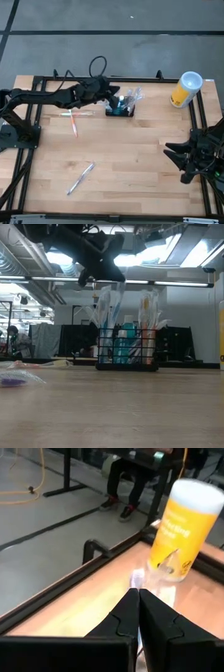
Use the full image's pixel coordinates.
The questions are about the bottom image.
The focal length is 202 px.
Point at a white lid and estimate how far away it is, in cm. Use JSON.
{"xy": [198, 496], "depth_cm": 36.8}
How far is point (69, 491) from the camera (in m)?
2.795
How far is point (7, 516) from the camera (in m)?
2.069
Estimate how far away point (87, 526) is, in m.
2.174
